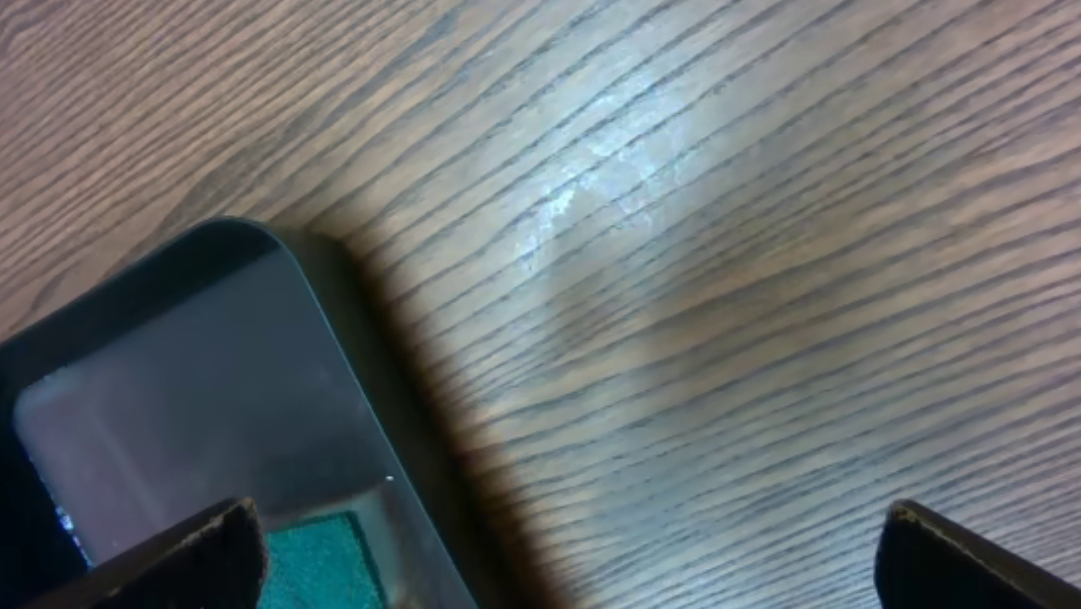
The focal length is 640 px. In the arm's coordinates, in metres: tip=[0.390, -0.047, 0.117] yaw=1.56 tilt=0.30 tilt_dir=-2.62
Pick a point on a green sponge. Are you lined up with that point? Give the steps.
Green sponge: pixel (321, 608)
Going straight down, the gripper lands at: (625, 340)
Gap right in the picture ≈ -0.102 m
Gap up in the picture ≈ -0.093 m
Picture right, in the arm's axes = (cos(yaw), sin(yaw)) = (cos(1.56), sin(1.56)) = (0.011, 1.000)
Picture up, in the arm's axes = (-sin(yaw), cos(yaw)) = (-1.000, 0.011)
Move = gap right * picture right + gap up * picture up = -0.102 * (0.011, 1.000) + (-0.093) * (-1.000, 0.011) = (0.092, -0.103) m
Target = tip + move = (0.390, -0.047) + (0.092, -0.103) = (0.482, -0.150) m
Length of the move = sqrt(0.092^2 + (-0.103)^2) = 0.138 m
Lined up (within 0.02 m)? 0.138 >= 0.02, so no
